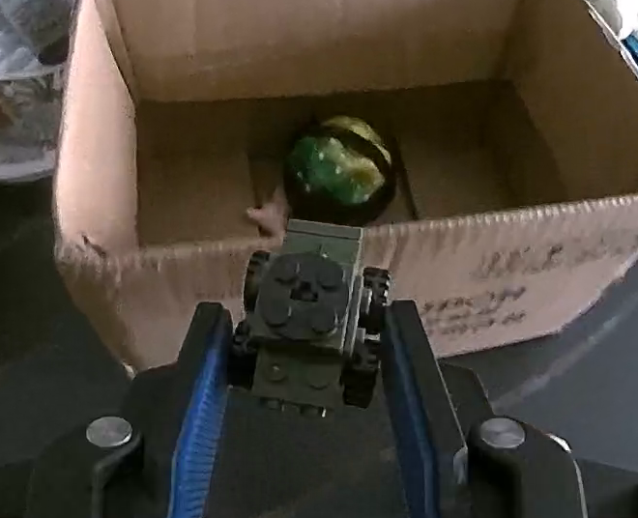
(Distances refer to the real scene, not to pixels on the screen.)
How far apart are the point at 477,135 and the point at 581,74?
0.113 metres

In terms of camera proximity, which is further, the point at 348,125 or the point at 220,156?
the point at 220,156

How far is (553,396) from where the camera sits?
1.027ft

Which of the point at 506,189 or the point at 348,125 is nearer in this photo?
the point at 348,125

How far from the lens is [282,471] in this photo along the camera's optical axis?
288mm

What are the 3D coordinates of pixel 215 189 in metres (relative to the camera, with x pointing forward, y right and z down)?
(0.342, -0.060, -0.040)

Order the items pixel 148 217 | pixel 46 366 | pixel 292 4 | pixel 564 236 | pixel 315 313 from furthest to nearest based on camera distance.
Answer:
pixel 148 217
pixel 46 366
pixel 292 4
pixel 564 236
pixel 315 313

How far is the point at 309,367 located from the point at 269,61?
20.1cm

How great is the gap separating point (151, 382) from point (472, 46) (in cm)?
25.5

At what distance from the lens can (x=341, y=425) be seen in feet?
0.986

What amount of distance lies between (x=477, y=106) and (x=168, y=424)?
297 mm

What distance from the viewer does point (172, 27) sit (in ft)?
0.838

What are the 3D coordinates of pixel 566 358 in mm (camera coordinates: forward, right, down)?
(324, 143, 61)

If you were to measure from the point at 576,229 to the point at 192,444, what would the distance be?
157 mm

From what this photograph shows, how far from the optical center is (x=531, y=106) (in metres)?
0.298

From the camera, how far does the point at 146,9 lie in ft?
0.807

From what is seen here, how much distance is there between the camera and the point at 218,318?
0.114 meters

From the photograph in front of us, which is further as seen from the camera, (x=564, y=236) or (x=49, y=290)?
(x=49, y=290)

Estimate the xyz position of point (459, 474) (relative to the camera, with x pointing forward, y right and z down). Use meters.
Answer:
(0.079, 0.019, 0.031)

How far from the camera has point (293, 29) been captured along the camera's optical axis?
26.5 cm

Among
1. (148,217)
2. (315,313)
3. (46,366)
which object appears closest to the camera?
(315,313)

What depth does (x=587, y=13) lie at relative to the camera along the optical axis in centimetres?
24.2

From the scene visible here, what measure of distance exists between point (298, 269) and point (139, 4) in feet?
0.631
